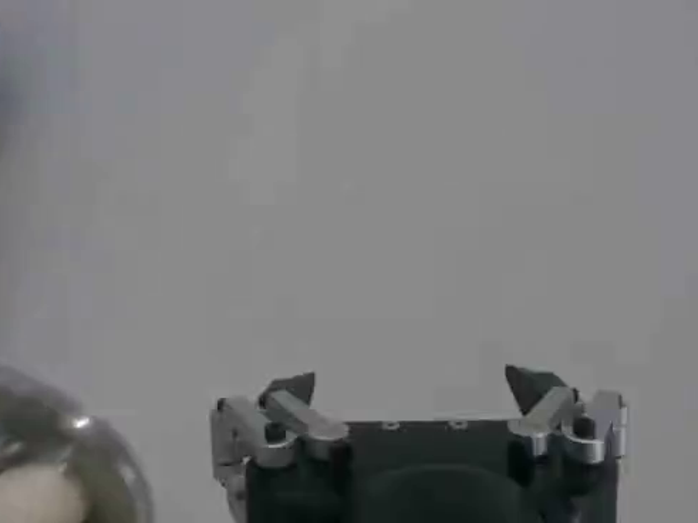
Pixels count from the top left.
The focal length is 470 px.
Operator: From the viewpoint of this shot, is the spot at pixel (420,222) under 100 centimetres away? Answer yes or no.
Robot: yes
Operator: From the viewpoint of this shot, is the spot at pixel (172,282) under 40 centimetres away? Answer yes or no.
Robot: no
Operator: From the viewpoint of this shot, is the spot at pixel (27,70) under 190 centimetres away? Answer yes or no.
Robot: yes
